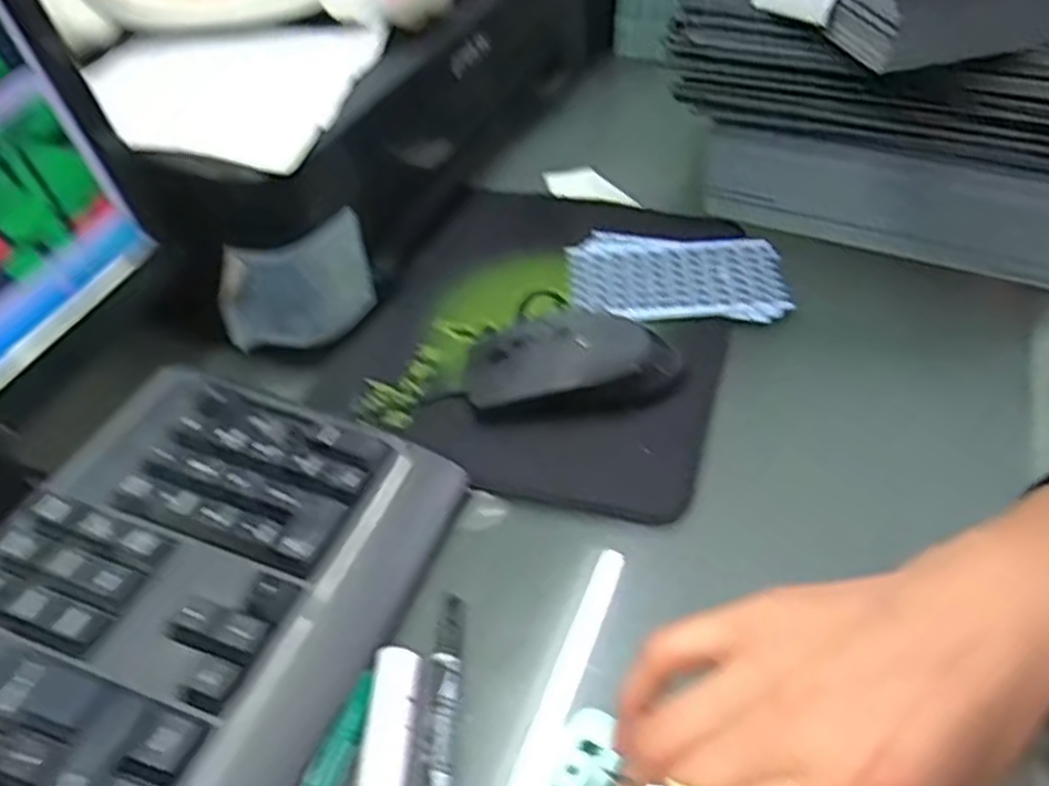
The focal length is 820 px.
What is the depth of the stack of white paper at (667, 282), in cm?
49.5
